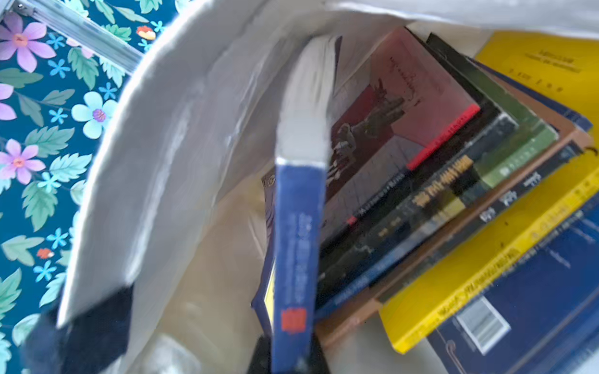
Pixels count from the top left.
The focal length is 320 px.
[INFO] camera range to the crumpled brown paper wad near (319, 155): Not visible
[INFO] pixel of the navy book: (295, 257)
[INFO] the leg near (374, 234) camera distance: Leg not visible
